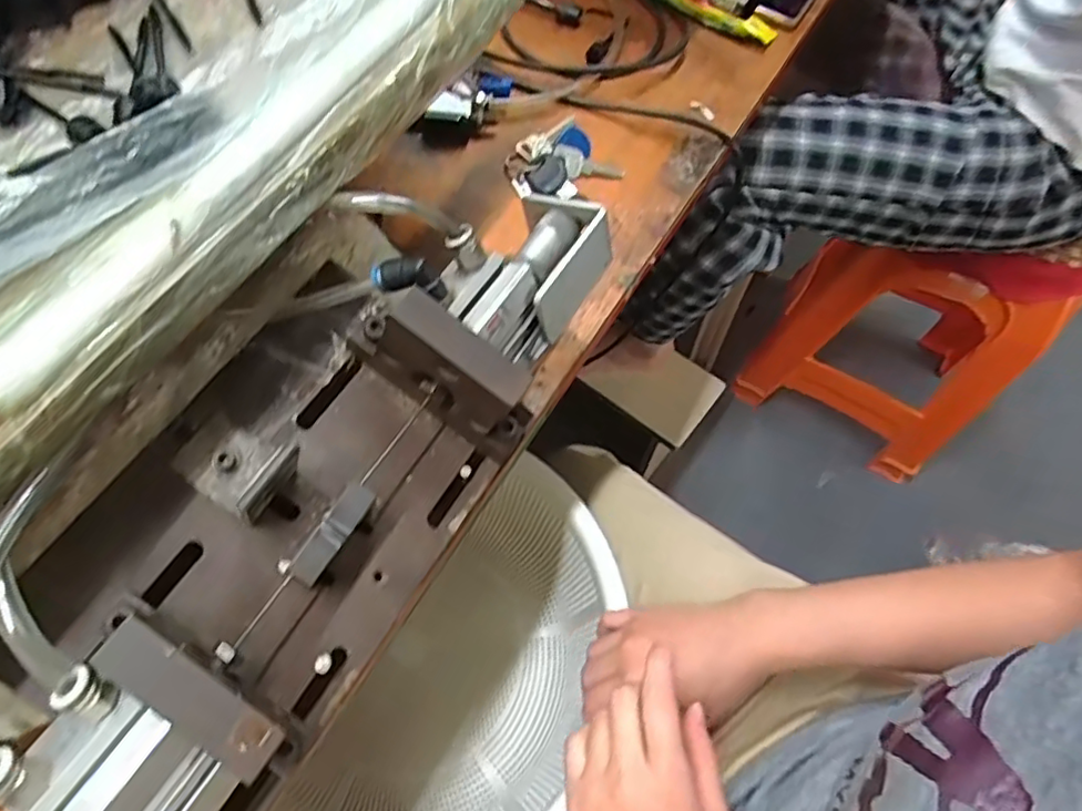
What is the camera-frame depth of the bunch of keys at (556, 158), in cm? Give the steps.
Edges: (504, 165), (622, 177)
Actual span across the view ≈ 8.9 cm
Span in pixels = √((622 - 504)² + (177 - 165)²) = 119 px
Focal length ≈ 650 px
Distance from the camera = focal length × actual span / span in pixels = 650 × 8.9 / 119 = 48.6 cm
